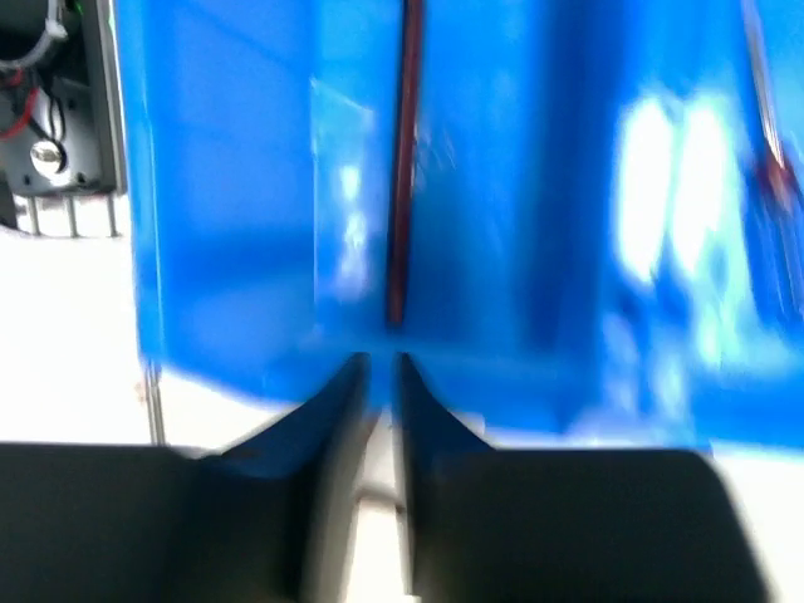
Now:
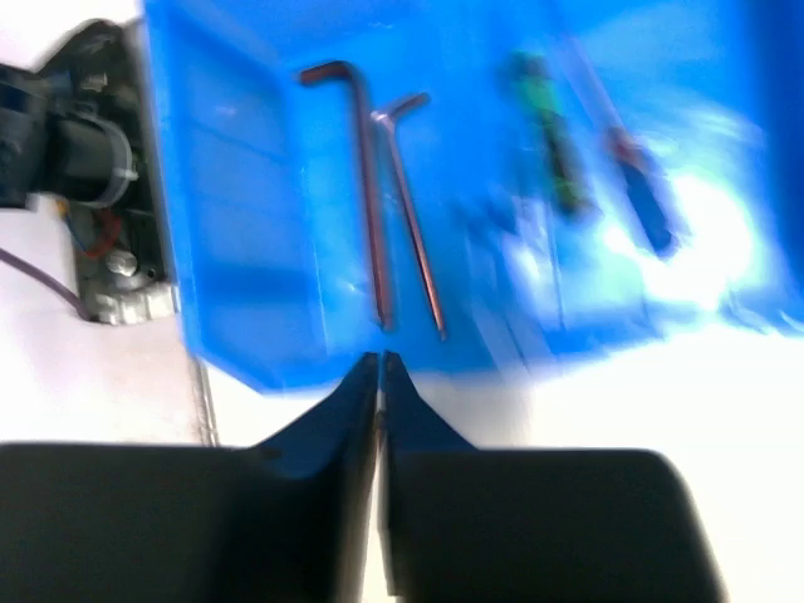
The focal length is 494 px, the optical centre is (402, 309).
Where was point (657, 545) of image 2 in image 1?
on the gripper
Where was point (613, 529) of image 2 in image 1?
on the gripper
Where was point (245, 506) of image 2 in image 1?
on the gripper
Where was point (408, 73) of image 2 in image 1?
out of view
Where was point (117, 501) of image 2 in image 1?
on the gripper
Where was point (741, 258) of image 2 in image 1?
out of view
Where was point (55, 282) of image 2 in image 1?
out of view
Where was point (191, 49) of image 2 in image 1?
out of view
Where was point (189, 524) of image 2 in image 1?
on the gripper
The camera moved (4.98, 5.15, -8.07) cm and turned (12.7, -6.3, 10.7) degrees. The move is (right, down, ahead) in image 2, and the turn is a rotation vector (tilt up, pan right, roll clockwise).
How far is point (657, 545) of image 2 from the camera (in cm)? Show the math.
Same point in image 1: it moves with the camera, so can't triangulate
Estimated depth ≈ 3.0 cm
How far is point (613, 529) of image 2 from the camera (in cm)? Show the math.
Same point in image 1: it moves with the camera, so can't triangulate
Estimated depth ≈ 3.1 cm
